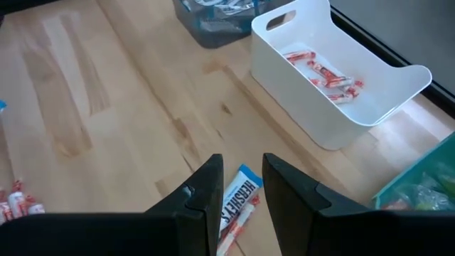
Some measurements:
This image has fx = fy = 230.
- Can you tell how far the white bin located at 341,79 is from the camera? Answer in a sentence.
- The camera depth at the white bin located at 341,79 is 32.8cm.
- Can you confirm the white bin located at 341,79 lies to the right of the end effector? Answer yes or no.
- yes
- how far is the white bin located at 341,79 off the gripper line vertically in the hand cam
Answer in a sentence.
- For the arm to point straight at the white bin located at 341,79, its up/down shift in the gripper's own frame is 0.3cm up.
